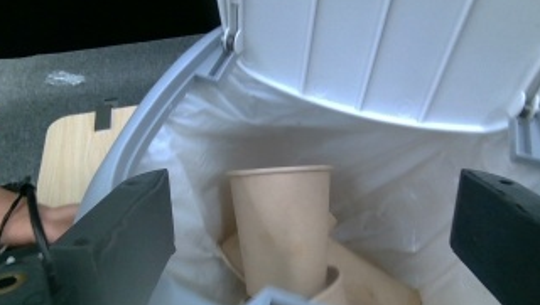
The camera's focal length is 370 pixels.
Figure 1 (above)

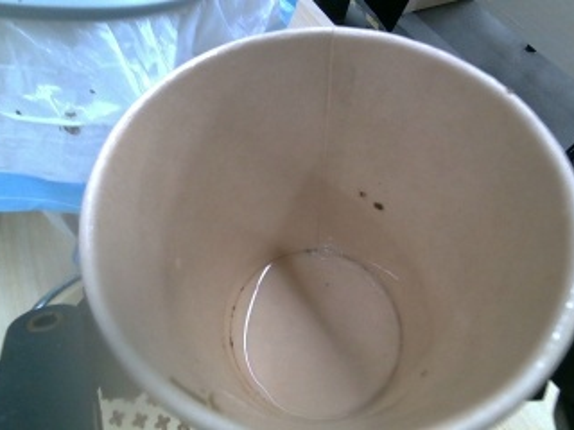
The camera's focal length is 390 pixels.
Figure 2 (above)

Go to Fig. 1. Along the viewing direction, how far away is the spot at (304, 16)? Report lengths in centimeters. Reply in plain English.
17.9 cm, roughly.
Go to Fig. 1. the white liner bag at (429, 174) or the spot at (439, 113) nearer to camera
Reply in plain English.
The closer one is the spot at (439, 113).
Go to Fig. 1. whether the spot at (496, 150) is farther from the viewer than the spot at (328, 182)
No.
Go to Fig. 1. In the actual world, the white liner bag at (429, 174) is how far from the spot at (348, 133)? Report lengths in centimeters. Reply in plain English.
Estimated: 6.2 cm.
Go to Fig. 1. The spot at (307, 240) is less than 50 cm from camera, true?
Yes.
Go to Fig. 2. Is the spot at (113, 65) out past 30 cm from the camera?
No.
